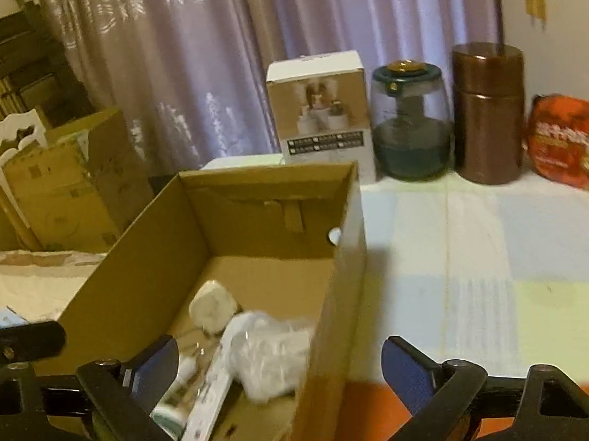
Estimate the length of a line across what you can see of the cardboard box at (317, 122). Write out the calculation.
True span ≈ 13.0 cm
Endpoints: (276, 127), (368, 116)
Span in pixels = sqrt((368 - 276)^2 + (127 - 116)^2) = 93 px
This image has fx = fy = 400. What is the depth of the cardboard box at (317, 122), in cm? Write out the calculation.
Distance from the camera = focal length * true span / span in pixels = 400 * 13.0 / 93 = 55.9 cm
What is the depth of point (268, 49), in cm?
133.1
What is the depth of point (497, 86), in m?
0.450
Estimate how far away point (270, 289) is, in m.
0.466
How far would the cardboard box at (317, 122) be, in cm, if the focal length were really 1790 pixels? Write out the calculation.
Distance from the camera = focal length * true span / span in pixels = 1790 * 13.0 / 93 = 250.2 cm
